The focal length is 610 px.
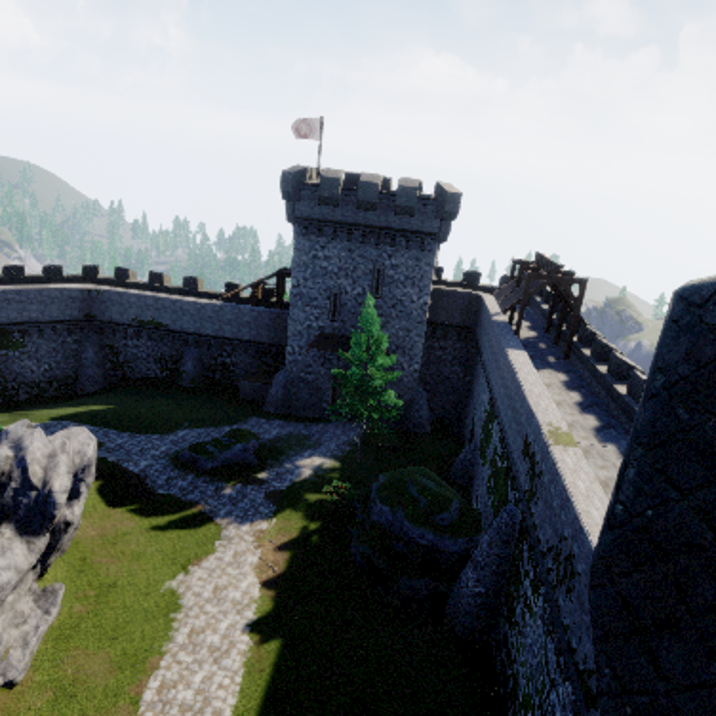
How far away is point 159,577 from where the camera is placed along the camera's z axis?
83.5 feet

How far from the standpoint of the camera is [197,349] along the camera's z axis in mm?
49661

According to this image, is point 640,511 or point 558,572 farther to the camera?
point 558,572

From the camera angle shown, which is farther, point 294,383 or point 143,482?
point 294,383

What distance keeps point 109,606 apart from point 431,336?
3021 cm

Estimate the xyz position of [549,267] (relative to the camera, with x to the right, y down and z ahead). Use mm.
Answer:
(10089, -4605, 32482)

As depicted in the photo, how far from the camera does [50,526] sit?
73.3 feet

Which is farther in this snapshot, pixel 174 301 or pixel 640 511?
pixel 174 301

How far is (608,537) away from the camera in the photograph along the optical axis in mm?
2188

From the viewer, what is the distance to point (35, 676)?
62.8 feet

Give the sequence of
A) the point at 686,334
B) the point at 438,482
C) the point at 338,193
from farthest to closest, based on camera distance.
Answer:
the point at 338,193
the point at 438,482
the point at 686,334

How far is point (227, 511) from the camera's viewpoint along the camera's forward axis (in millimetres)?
31484

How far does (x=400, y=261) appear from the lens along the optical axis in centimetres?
4275

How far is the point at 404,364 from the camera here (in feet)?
146

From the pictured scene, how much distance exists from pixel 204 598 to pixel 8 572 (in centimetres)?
778

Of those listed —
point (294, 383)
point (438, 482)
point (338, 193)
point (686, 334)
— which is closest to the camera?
point (686, 334)

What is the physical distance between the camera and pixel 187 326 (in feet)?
161

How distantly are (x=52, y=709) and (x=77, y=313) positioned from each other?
119ft

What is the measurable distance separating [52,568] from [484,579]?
17.3m

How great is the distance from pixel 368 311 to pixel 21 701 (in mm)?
24843

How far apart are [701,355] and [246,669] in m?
23.0

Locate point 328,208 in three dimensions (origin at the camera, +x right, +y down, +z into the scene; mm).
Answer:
(-1911, -9743, 41948)

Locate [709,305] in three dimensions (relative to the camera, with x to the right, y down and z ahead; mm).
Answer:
(1087, -154, 1887)
